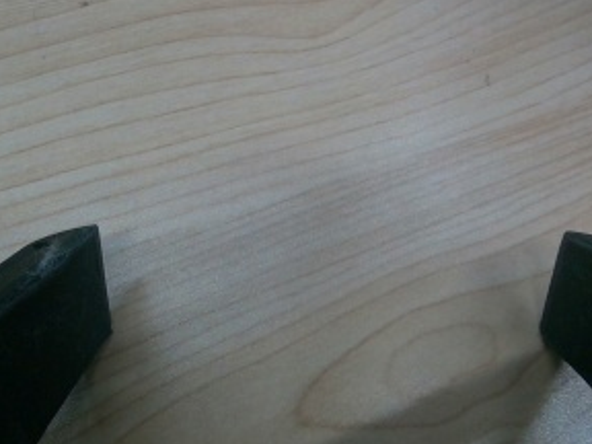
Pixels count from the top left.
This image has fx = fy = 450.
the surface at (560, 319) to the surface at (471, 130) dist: 57 mm
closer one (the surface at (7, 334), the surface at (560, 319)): the surface at (7, 334)
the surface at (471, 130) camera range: 120 mm
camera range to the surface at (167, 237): 104 mm
